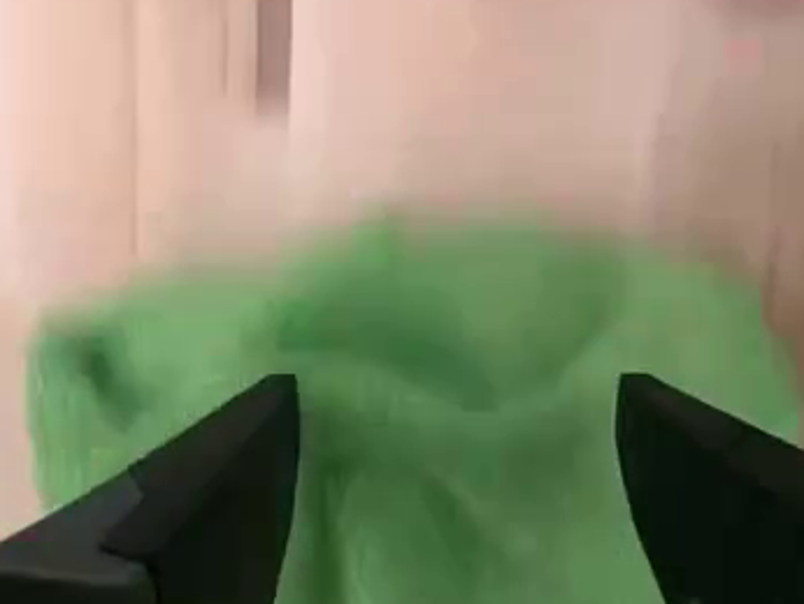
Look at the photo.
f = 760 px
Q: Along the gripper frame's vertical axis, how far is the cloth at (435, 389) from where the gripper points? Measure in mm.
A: The gripper should go 35 millimetres down.
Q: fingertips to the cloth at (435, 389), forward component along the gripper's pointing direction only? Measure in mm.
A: 71 millimetres along the approach axis.
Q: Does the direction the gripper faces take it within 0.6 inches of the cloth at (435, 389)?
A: no
